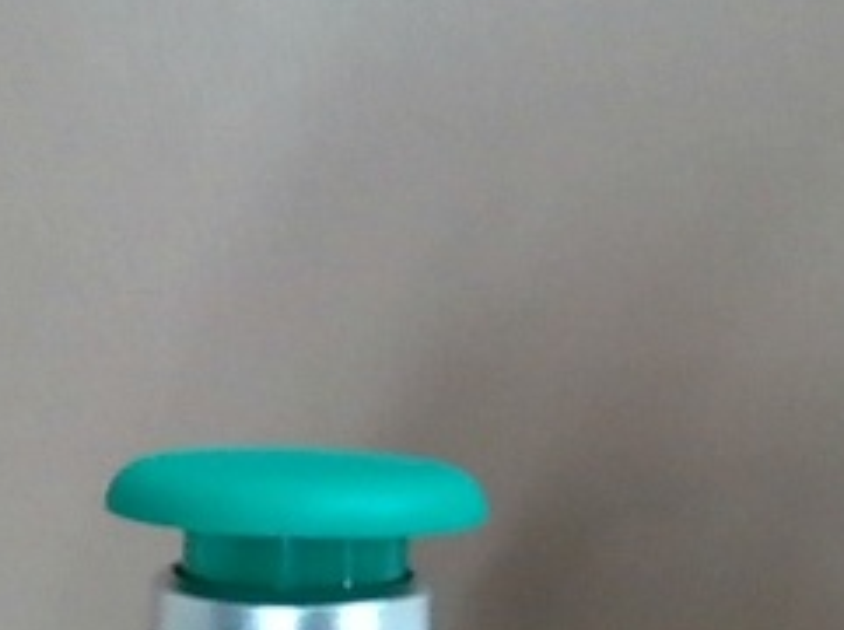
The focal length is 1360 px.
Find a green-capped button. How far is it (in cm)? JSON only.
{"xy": [281, 523], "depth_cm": 13.5}
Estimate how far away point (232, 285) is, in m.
0.36
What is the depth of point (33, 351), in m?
0.36
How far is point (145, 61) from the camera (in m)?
0.34
